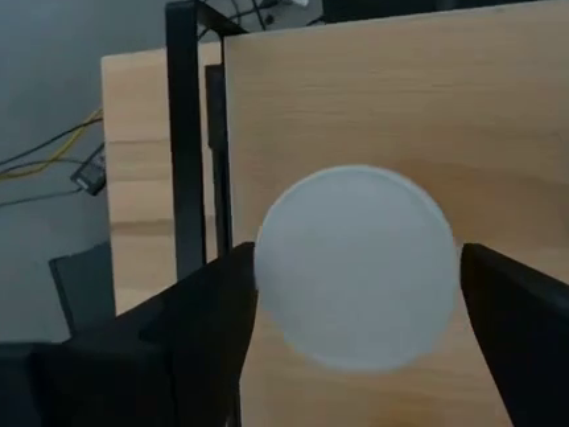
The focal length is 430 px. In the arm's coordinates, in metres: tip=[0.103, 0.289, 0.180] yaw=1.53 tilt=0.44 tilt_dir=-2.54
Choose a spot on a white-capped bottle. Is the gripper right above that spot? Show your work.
White-capped bottle: pixel (354, 269)
Going straight down, the gripper lands at: (368, 267)
Error right in the picture ≈ 0.000 m
Error up in the picture ≈ 0.002 m
Picture right, in the arm's axes = (cos(yaw), sin(yaw)) = (cos(1.53), sin(1.53)) = (0.041, 0.999)
Picture up, in the arm's axes = (-sin(yaw), cos(yaw)) = (-0.999, 0.041)
Move = error right · picture right + error up · picture up = 0.000 · (0.041, 0.999) + 0.002 · (-0.999, 0.041) = (-0.002, 0.000) m
Goal = tip + move = (0.103, 0.289) + (-0.002, 0.000) = (0.101, 0.289) m
Length of the move = √((-0.002)² + 0.000²) = 0.002 m
Lined up (within 0.02 m)? 0.002 < 0.02, so yes
